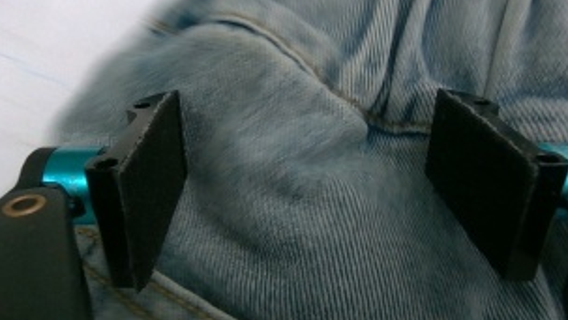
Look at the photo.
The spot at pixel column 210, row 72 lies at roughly 4.5 inches from the camera.
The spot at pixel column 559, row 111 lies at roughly 4.3 inches from the camera.
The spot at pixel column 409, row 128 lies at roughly 4.5 inches from the camera.
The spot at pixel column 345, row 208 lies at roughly 4.1 inches from the camera.
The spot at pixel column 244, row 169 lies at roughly 4.3 inches from the camera.
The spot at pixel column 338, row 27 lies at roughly 4.7 inches from the camera.
